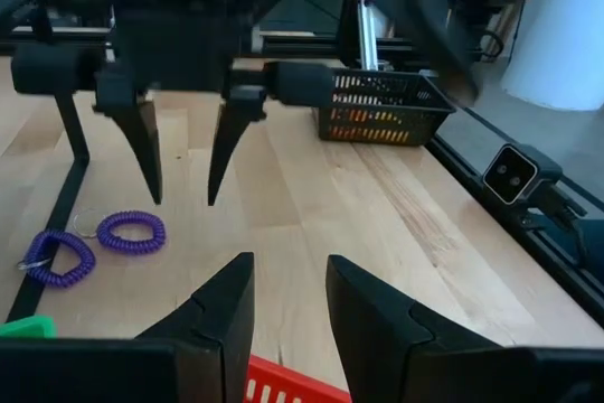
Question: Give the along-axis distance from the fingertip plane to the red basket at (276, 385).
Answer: Approx. 2.3 centimeters

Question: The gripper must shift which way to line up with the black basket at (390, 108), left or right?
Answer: Right

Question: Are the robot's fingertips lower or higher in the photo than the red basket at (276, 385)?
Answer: Higher

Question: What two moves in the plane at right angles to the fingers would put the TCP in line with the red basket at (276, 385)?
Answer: Left 0.0 centimeters, down 7.1 centimeters

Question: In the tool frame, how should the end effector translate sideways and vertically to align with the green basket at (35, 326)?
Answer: Left 11.0 centimeters, down 5.3 centimeters

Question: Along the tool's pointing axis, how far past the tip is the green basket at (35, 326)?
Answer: Approx. 3.8 centimeters

